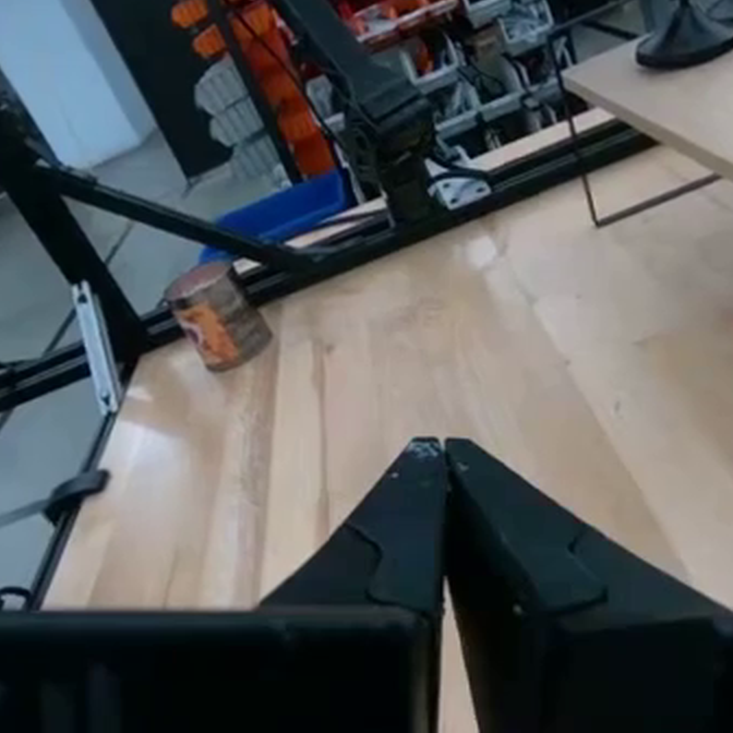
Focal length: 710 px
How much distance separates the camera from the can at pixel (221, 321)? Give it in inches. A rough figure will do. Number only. 27
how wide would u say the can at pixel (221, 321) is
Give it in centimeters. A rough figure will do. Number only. 7
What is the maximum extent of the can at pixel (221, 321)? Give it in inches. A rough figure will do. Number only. 4
